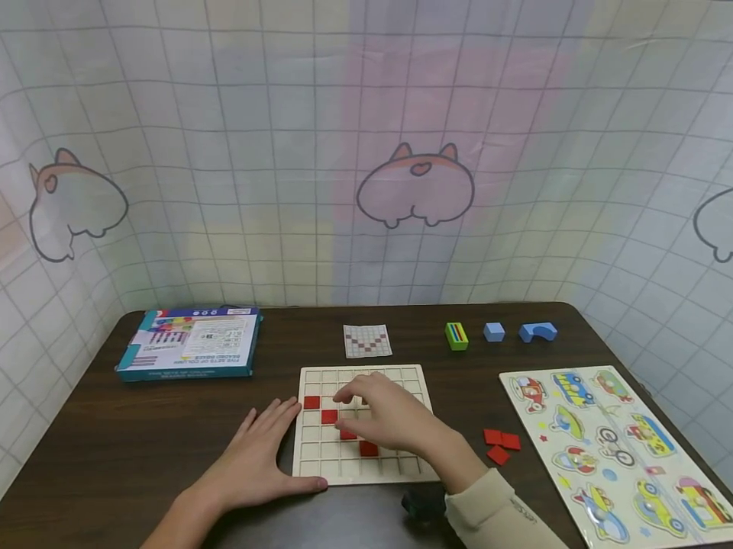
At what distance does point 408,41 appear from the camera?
53.6cm

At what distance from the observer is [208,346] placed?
2.299 ft

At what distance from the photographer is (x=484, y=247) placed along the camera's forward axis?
0.784 meters

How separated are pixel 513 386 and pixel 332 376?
12.78 inches

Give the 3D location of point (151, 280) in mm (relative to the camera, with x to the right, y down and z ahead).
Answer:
(-458, 14, 794)

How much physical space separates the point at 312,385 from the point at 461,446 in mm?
294

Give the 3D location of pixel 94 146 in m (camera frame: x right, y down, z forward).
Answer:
(-0.429, -0.224, 0.587)

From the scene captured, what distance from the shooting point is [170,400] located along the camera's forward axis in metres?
0.636

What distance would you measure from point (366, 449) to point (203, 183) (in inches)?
21.73

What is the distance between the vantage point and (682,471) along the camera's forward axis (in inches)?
22.52

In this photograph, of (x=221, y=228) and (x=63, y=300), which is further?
(x=221, y=228)

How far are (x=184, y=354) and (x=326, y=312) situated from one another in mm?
308

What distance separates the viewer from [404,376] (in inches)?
27.18

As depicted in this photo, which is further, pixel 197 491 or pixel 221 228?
pixel 221 228

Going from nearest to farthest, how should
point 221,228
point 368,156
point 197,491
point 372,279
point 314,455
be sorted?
point 197,491 → point 314,455 → point 368,156 → point 221,228 → point 372,279

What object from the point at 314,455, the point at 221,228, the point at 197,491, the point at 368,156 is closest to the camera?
the point at 197,491

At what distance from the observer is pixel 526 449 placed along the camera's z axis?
1.943 feet

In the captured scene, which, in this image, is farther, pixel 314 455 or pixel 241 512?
pixel 314 455

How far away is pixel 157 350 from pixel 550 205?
80.0cm

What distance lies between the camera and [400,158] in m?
0.644

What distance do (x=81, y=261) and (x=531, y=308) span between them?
928mm

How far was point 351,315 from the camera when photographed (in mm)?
850

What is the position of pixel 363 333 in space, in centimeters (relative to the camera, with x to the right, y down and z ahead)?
(-0.6, 13.8, 79.4)
